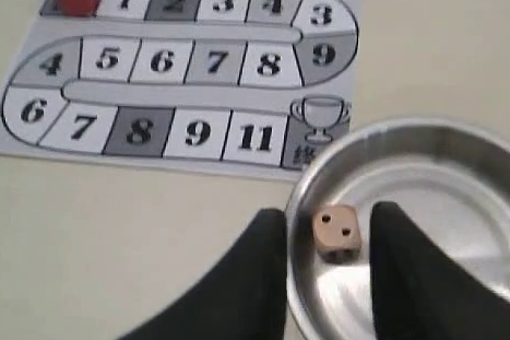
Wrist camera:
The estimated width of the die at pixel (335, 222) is 2.9 centimeters.
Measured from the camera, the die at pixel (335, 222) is 34.6 centimeters away.
